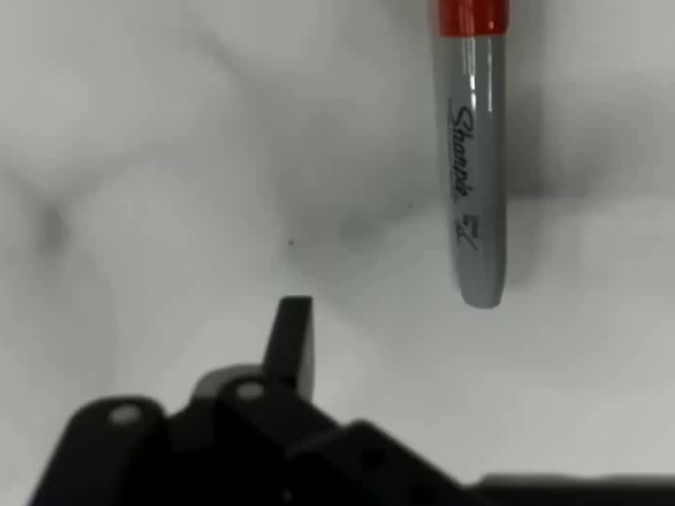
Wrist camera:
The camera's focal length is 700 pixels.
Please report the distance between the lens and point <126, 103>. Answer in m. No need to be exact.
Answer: ~0.23 m
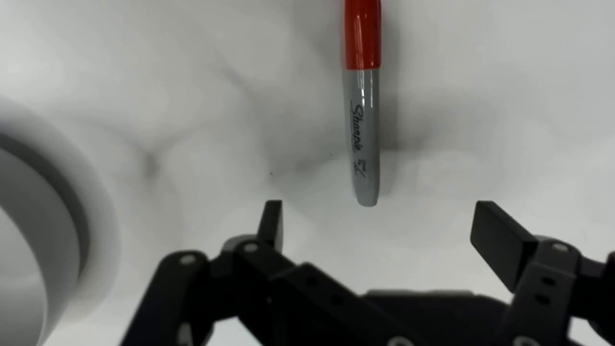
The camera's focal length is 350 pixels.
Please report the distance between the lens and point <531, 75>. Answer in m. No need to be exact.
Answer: ~0.21 m
